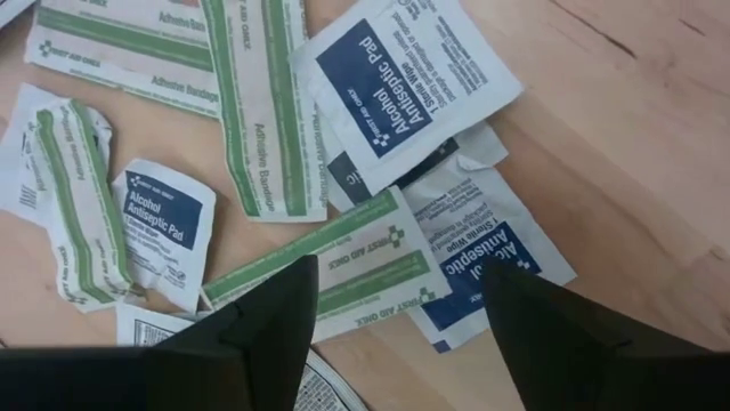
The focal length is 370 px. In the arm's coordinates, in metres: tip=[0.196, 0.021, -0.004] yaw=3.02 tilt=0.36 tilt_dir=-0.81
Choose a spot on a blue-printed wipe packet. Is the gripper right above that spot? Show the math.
Blue-printed wipe packet: at (491, 257)
Where the gripper would land: (407, 266)
Gap right in the image: about 0.025 m
Gap up in the image: about 0.005 m
Image right, in the arm's axes = (cos(yaw), sin(yaw)) = (cos(3.02), sin(3.02)) = (-0.993, 0.121)
Image up, in the arm's axes = (-sin(yaw), cos(yaw)) = (-0.121, -0.993)
Move = gap right * image right + gap up * image up = 0.025 * (-0.993, 0.121) + 0.005 * (-0.121, -0.993) = (-0.025, -0.002) m
Target = tip + move = (0.196, 0.021) + (-0.025, -0.002) = (0.171, 0.019) m
Distance to move = sqrt((-0.025)^2 + (-0.002)^2) = 0.025 m
Lined up (within 0.02 m)? 0.025 >= 0.02, so no
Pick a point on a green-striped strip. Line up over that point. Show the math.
Green-striped strip: at (332, 270)
Where the gripper would land: (407, 266)
Gap right in the image: about -0.026 m
Gap up in the image: about -0.003 m
Image right, in the arm's axes = (cos(yaw), sin(yaw)) = (cos(3.02), sin(3.02)) = (-0.993, 0.121)
Image up, in the arm's axes = (-sin(yaw), cos(yaw)) = (-0.121, -0.993)
Move = gap right * image right + gap up * image up = -0.026 * (-0.993, 0.121) + (-0.003) * (-0.121, -0.993) = (0.026, 0.000) m
Target = tip + move = (0.196, 0.021) + (0.026, 0.000) = (0.222, 0.021) m
Distance to move = sqrt(0.026^2 + 0.000^2) = 0.026 m
Lined up before moving (within 0.02 m)? 0.026 >= 0.02, so no
